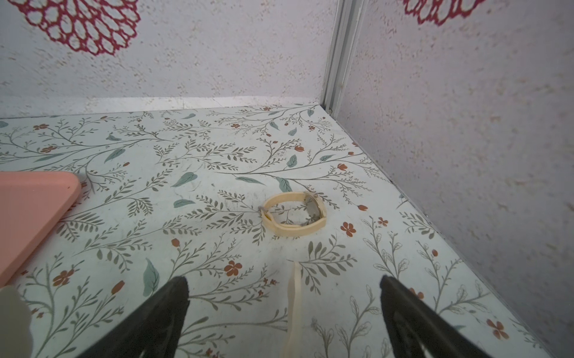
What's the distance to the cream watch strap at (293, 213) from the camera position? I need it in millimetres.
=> 234 mm
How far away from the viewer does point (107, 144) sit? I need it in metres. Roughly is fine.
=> 0.30 m
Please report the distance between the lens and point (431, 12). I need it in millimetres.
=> 274 mm
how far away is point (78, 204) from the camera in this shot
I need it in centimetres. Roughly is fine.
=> 22 cm
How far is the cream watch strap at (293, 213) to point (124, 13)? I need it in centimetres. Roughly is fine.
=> 41 cm
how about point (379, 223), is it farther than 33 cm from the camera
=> No
